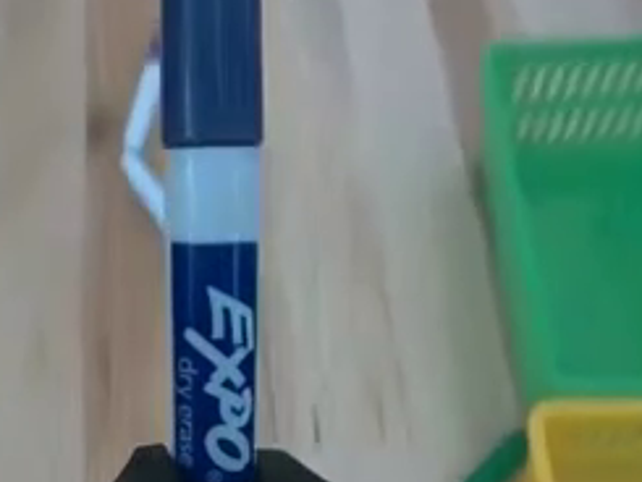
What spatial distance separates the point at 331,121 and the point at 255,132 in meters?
0.332

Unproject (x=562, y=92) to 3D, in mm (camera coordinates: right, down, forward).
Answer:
(98, -61, 397)

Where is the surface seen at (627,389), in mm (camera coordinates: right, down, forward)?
(98, 50, 304)

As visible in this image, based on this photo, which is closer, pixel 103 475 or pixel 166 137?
pixel 166 137

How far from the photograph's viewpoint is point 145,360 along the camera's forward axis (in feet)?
1.142

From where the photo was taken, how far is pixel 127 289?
0.364 metres

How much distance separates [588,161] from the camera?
0.416m

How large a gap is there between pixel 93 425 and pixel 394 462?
0.120m

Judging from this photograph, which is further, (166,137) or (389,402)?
(389,402)

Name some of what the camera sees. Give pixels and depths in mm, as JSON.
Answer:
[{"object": "slim blue-capped marker", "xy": [205, 354], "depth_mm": 91}]

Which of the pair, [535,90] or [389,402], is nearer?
[389,402]

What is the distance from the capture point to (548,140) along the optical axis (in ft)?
1.351

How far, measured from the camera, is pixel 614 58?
386mm

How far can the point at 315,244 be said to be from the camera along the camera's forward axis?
385 millimetres

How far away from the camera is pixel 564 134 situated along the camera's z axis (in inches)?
16.23

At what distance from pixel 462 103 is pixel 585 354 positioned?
0.134 m

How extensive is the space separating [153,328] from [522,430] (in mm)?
152

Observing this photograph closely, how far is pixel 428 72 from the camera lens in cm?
44.2
